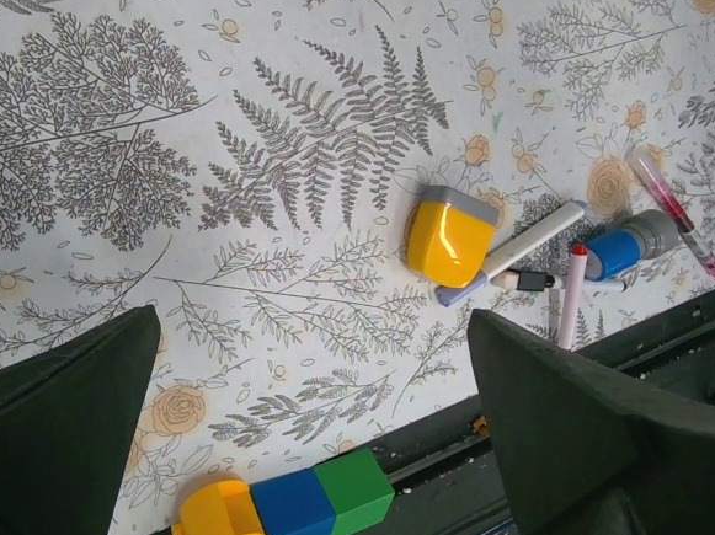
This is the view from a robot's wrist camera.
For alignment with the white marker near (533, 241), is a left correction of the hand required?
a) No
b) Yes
a) No

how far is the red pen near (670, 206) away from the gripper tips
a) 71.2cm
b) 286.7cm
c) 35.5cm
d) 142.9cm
c) 35.5cm

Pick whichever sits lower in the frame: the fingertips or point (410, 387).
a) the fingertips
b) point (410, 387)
b) point (410, 387)

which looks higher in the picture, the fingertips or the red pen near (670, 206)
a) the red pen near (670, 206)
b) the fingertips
a) the red pen near (670, 206)

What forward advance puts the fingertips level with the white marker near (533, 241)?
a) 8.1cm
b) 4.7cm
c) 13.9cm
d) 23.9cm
c) 13.9cm

